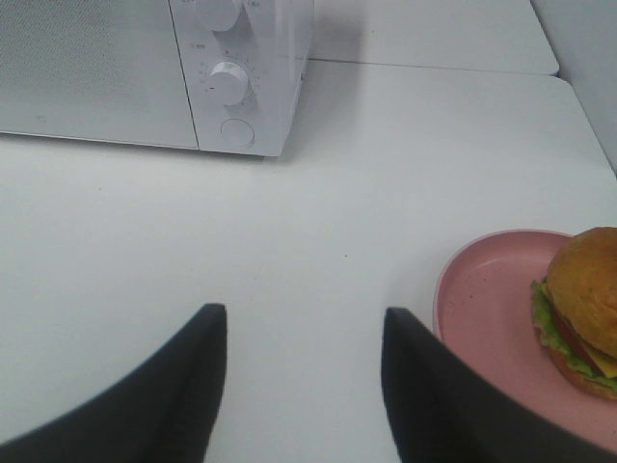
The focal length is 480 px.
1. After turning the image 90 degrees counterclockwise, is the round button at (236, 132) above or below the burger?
below
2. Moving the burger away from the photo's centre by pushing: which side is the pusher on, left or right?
left
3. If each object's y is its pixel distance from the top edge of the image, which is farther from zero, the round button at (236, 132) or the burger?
the burger
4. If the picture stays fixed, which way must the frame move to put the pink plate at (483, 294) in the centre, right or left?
right
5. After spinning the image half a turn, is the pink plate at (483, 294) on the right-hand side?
no
